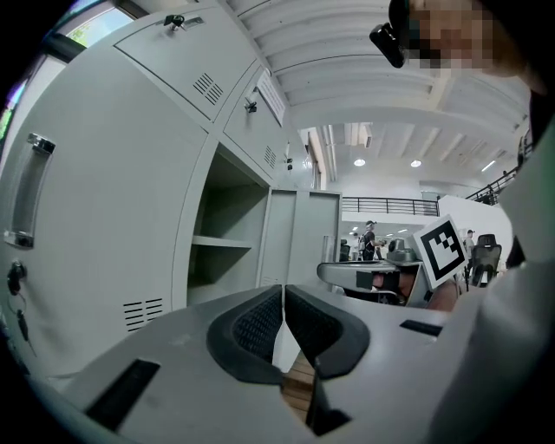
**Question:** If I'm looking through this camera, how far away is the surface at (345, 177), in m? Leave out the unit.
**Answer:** 5.891

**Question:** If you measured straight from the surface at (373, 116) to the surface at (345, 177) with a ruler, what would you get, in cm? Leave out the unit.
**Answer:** 540.0

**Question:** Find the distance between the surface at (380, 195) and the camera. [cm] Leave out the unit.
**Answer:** 519.7

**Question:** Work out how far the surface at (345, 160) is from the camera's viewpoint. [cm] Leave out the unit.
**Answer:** 522.6

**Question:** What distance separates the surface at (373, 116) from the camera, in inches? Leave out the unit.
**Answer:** 41.4

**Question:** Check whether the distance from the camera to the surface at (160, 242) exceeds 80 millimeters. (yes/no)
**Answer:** Yes

